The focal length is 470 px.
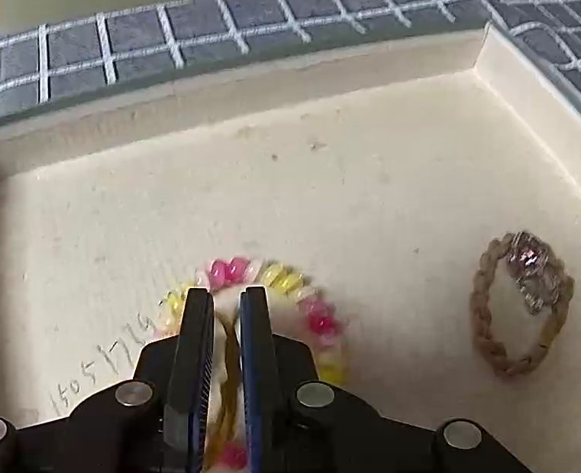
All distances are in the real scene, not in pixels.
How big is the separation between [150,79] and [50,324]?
4.29 inches

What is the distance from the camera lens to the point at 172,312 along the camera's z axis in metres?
0.158

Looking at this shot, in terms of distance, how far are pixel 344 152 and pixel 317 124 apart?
0.068ft

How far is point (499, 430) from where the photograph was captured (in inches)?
5.71

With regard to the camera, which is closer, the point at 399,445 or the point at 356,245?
the point at 399,445

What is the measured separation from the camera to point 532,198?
206mm

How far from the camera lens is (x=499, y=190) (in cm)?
20.7

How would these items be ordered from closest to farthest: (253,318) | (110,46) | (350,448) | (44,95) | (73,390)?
(350,448), (253,318), (73,390), (44,95), (110,46)

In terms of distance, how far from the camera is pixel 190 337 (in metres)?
0.100

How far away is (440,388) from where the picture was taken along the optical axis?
6.00 inches

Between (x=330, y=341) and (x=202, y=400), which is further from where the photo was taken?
(x=330, y=341)

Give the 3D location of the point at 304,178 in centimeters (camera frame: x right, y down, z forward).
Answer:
(0.6, -2.4, 19.9)

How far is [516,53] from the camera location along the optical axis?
0.743 feet

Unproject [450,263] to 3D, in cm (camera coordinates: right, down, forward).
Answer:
(6.4, 1.2, 18.2)

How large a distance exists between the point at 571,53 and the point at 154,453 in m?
0.362

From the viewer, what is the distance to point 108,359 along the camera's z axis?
5.81 inches

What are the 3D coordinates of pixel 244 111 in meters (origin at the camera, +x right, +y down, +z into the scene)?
(-0.021, -0.058, 0.214)

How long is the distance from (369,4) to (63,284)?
265mm

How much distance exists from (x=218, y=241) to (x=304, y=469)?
0.116 metres

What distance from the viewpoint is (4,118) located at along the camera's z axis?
164mm

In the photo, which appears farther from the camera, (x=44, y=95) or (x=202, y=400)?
(x=44, y=95)

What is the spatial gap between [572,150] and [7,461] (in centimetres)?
25.9

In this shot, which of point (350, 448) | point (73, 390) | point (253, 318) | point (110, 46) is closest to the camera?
point (350, 448)
